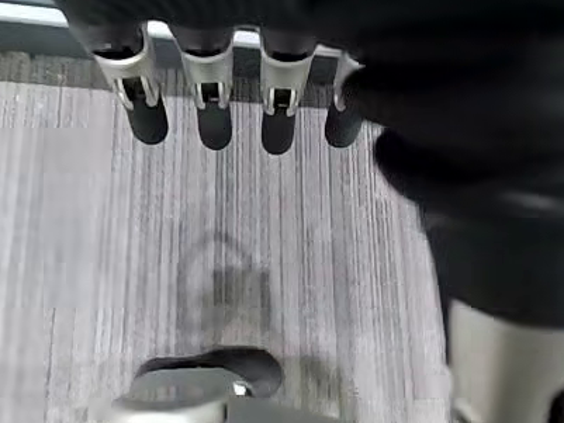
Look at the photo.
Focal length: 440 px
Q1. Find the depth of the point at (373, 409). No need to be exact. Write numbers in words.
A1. six hundred four millimetres

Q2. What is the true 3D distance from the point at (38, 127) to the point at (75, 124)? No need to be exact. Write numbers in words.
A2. forty-five millimetres

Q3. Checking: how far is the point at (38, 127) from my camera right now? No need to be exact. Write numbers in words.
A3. five hundred eighty-four millimetres

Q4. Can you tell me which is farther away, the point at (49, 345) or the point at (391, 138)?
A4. the point at (49, 345)

